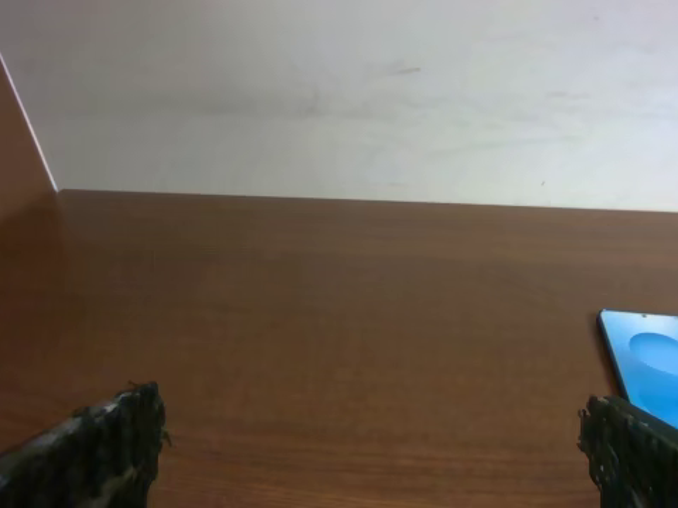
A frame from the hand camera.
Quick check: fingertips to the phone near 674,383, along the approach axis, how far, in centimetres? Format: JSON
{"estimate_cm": 17.9}
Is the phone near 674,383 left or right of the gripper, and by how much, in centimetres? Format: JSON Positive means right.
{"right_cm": 20.7}
